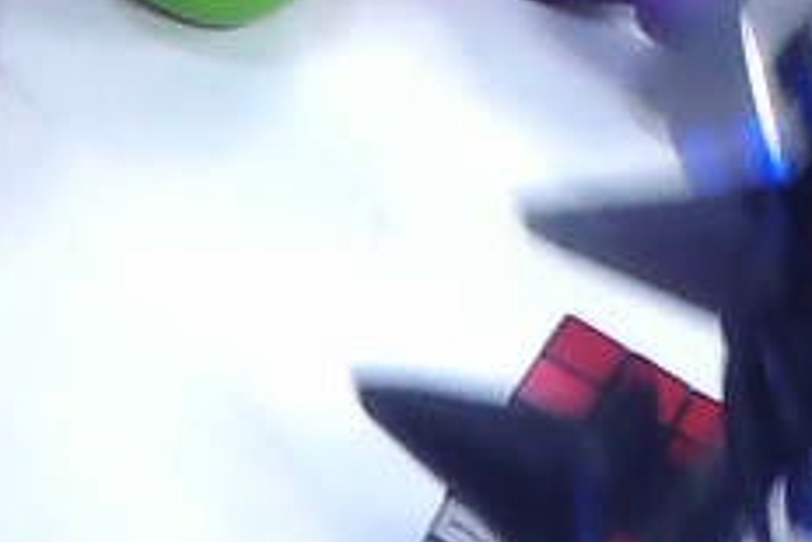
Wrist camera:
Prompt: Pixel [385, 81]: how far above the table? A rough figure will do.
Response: 0 centimeters.

